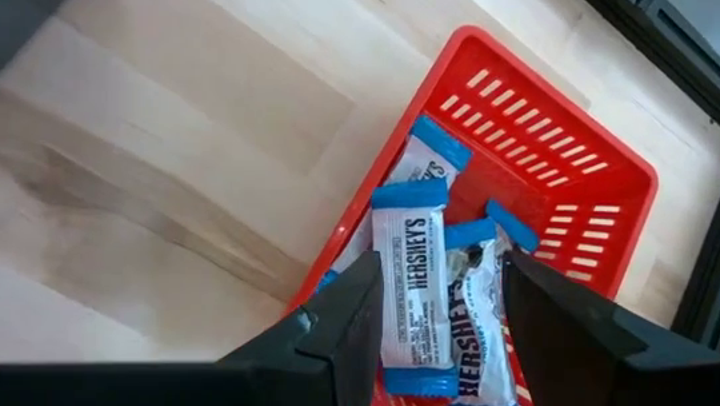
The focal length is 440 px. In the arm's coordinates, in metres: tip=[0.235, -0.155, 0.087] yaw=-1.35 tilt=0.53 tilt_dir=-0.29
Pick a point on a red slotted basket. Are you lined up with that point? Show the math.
Red slotted basket: pixel (562, 182)
Going straight down, the gripper lands at: (376, 257)
Gap right in the picture ≈ 0.092 m
Gap up in the picture ≈ 0.038 m
Picture right, in the arm's axes = (cos(yaw), sin(yaw)) = (cos(-1.35), sin(-1.35)) = (0.219, -0.976)
Picture up, in the arm's axes = (-sin(yaw), cos(yaw)) = (0.976, 0.219)
Move = gap right × picture right + gap up × picture up = 0.092 × (0.219, -0.976) + 0.038 × (0.976, 0.219) = (0.057, -0.081) m
Goal = tip + move = (0.235, -0.155) + (0.057, -0.081) = (0.292, -0.236) m
Length of the move = √(0.057² + (-0.081)²) = 0.099 m
Lined up (within 0.02 m)? 0.099 ≥ 0.02, so no
